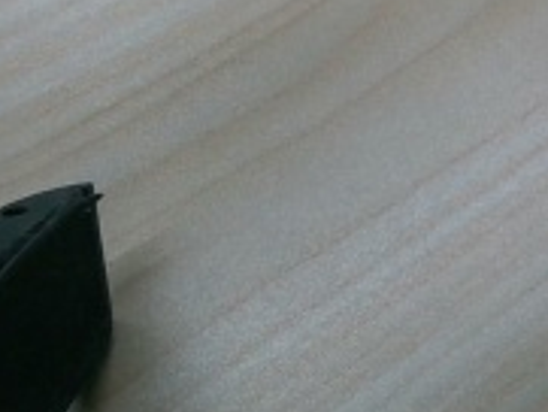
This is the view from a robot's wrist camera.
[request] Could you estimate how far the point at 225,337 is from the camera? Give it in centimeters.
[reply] 10.2 cm
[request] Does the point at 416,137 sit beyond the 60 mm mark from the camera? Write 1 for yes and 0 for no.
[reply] 1
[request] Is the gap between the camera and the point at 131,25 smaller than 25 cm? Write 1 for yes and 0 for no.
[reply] 1
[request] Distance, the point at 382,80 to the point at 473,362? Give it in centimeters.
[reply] 5.1 cm
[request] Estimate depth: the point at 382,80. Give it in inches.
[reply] 4.6 in
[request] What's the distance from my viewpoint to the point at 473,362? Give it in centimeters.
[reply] 9.5 cm
